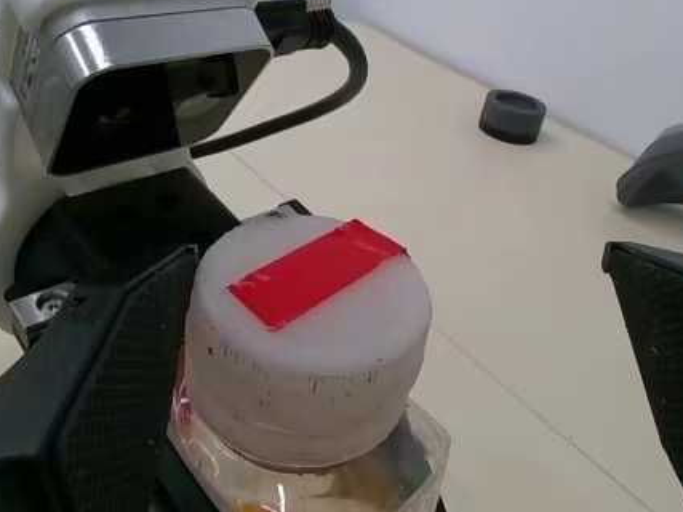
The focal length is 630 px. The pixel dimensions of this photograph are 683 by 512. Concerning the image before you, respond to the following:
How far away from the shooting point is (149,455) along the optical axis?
0.08 meters

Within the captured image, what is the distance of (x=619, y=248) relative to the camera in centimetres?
9.8

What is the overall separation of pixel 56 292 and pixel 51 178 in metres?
0.03

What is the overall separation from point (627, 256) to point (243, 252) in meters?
0.06

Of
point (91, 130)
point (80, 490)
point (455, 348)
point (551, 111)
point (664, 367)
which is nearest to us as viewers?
point (80, 490)

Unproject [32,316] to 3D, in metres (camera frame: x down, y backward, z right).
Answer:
(0.013, -0.143, -0.069)

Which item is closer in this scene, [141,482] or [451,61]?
[141,482]

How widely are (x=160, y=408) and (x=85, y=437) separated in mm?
22

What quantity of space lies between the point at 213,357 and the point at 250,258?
1.8 cm

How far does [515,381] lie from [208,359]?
0.29 meters

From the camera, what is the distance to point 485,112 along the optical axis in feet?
2.11

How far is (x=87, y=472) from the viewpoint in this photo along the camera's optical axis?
0.210ft

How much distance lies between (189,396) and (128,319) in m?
0.04

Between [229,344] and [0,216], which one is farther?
[0,216]

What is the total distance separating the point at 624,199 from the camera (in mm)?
551

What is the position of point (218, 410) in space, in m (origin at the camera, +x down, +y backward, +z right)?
(0.025, -0.104, -0.020)

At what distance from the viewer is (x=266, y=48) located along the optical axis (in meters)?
0.12

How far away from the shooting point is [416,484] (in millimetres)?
117

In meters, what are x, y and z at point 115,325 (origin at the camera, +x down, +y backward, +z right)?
(0.008, -0.073, -0.026)

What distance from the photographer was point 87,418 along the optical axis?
6.4 cm

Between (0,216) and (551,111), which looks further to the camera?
(551,111)

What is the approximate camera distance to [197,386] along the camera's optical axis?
0.10 m

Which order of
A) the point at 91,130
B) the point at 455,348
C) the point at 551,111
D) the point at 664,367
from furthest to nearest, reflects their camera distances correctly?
the point at 551,111 > the point at 455,348 > the point at 91,130 > the point at 664,367
